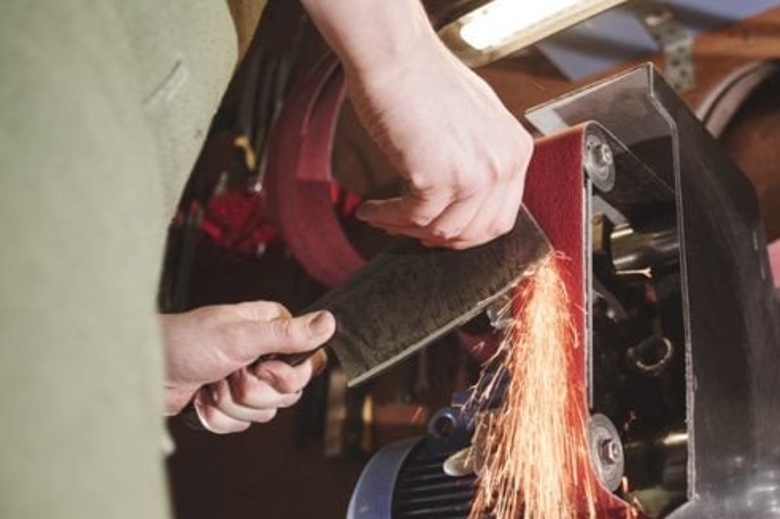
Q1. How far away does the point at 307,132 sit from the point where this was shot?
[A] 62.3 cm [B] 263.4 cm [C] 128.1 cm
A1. [C]

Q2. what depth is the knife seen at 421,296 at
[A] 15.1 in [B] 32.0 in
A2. [B]

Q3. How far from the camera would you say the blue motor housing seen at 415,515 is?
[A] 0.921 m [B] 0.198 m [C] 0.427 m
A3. [A]

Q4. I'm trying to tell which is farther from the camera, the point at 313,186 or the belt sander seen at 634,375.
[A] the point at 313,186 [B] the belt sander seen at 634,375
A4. [A]

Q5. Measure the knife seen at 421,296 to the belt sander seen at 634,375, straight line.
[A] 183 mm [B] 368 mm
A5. [A]

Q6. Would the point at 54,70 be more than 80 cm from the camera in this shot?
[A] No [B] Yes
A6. [A]

